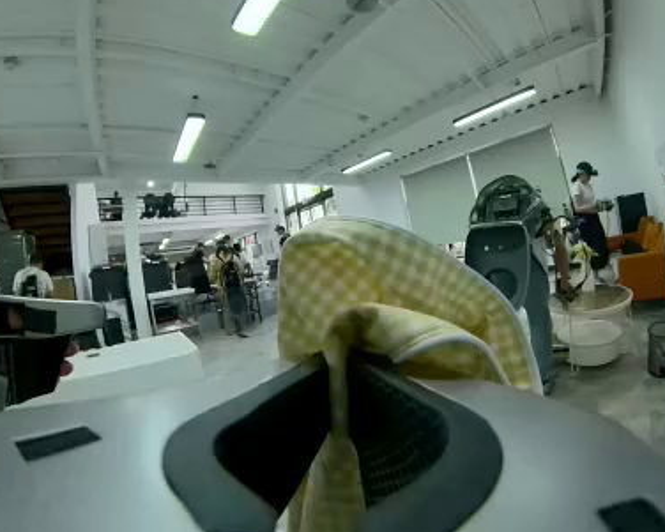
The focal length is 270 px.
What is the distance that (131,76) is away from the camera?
5.912ft

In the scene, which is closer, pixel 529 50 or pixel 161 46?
pixel 161 46

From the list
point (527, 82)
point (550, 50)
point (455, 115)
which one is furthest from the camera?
point (455, 115)

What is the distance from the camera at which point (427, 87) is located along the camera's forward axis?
2821 mm

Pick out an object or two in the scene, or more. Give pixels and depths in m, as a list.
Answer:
- cloth (397, 280): 0.111 m

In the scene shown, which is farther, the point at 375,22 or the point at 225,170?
the point at 225,170

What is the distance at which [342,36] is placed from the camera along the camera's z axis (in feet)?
5.743

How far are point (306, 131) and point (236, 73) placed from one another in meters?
1.707

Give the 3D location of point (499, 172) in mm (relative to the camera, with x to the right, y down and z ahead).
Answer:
(3003, -1607, 4111)

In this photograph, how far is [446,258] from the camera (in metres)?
0.112

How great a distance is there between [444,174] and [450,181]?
0.578 feet

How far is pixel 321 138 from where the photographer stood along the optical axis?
403.6 centimetres

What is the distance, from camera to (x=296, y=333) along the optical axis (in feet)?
0.404

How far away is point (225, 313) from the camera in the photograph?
13.292 feet

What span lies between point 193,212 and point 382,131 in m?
3.777

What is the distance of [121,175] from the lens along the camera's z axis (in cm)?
341.6

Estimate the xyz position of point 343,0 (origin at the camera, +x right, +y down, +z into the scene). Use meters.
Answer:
(0.071, -1.989, 1.445)

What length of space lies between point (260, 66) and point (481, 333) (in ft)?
9.436
